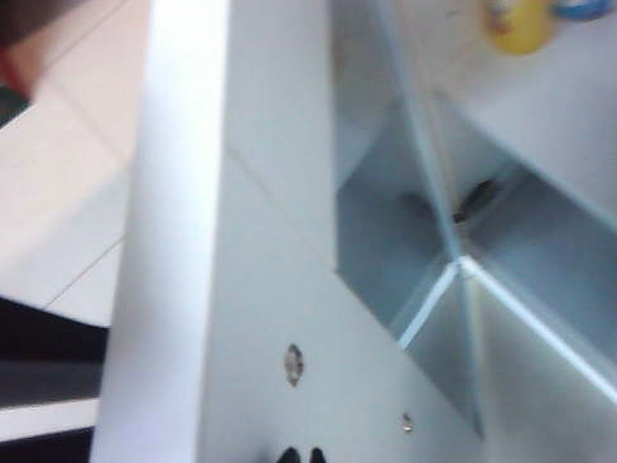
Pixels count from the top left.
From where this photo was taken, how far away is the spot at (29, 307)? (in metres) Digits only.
0.133

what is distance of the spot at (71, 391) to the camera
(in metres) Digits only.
0.142

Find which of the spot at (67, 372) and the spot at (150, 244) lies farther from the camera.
spot at (67, 372)

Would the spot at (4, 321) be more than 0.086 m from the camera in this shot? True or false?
True.

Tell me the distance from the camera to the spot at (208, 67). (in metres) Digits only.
0.111

